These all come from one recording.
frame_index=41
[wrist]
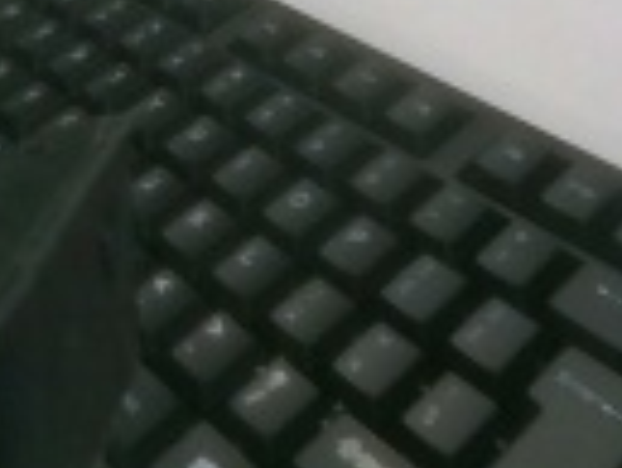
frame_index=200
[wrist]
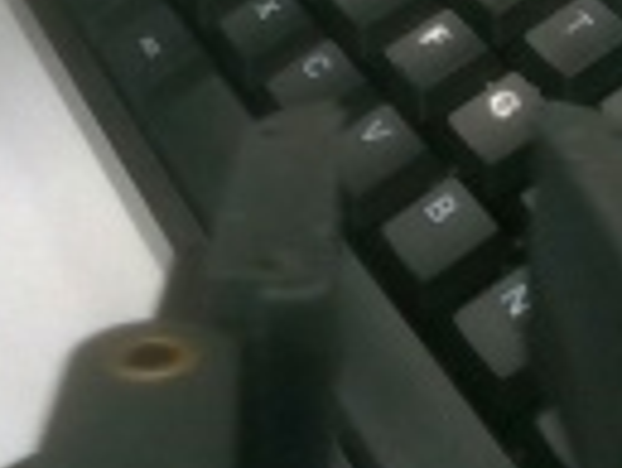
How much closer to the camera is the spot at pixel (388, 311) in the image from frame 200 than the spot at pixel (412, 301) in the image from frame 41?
5.9 cm

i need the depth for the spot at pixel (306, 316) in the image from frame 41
21.5 cm

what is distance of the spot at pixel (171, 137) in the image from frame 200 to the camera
18.4 cm

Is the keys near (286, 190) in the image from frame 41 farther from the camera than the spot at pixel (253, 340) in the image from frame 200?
yes

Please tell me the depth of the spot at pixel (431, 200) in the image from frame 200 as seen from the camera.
16.0 cm

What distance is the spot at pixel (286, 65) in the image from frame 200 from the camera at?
18.3 cm

